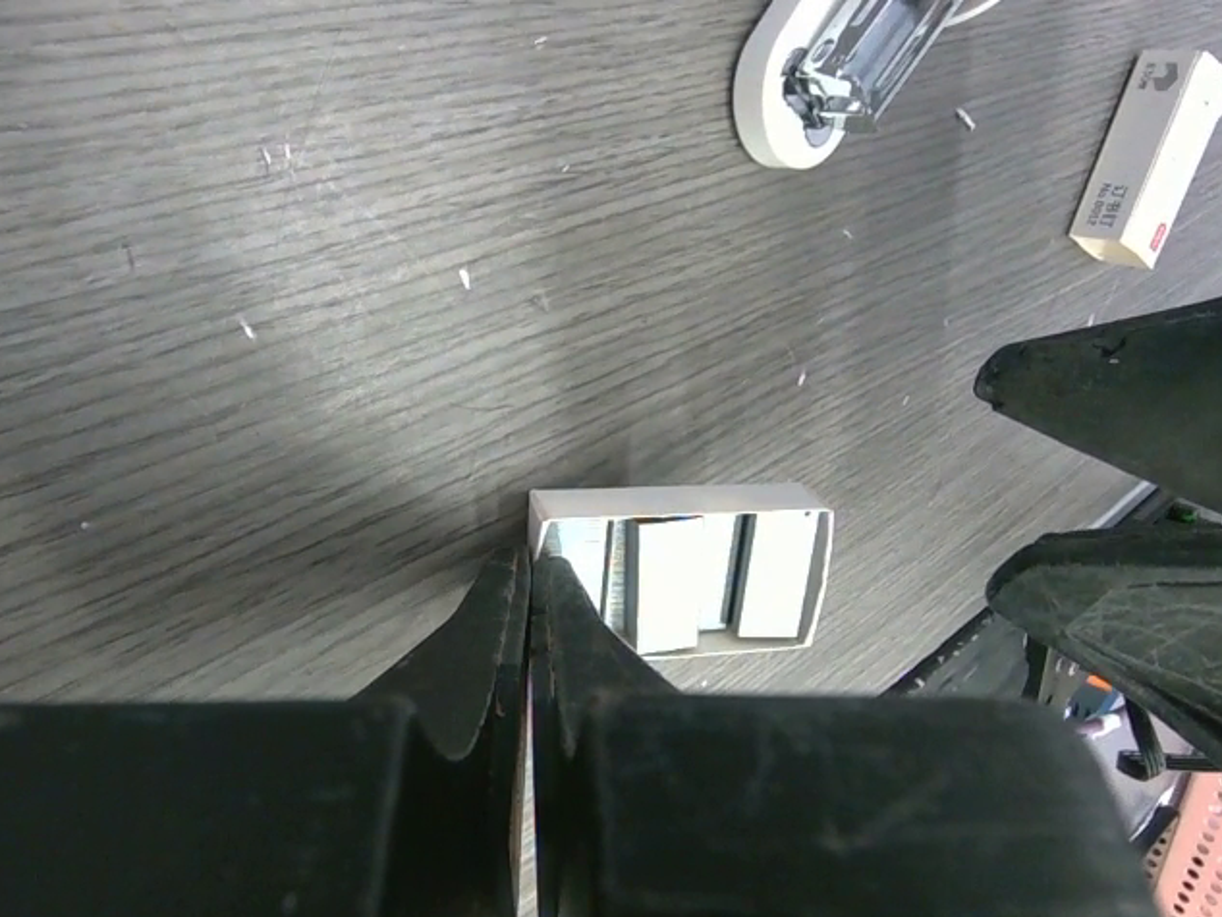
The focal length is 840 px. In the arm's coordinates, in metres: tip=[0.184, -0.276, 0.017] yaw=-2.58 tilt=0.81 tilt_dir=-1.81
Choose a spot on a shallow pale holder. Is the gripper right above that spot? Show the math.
Shallow pale holder: at (560, 506)
Going straight down, the gripper lands at: (504, 557)
Gap right in the picture: about 0.005 m
Gap up in the picture: about 0.012 m
Picture right, in the arm's axes = (cos(yaw), sin(yaw)) = (cos(-2.58), sin(-2.58)) = (-0.846, -0.533)
Picture up, in the arm's axes = (-sin(yaw), cos(yaw)) = (0.533, -0.846)
Move = gap right * picture right + gap up * picture up = 0.005 * (-0.846, -0.533) + 0.012 * (0.533, -0.846) = (0.002, -0.013) m
New position = tip + move = (0.184, -0.276) + (0.002, -0.013) = (0.186, -0.289) m
Distance to move = sqrt(0.002^2 + (-0.013)^2) = 0.013 m
Lined up (within 0.02 m)? 0.013 < 0.02, so yes
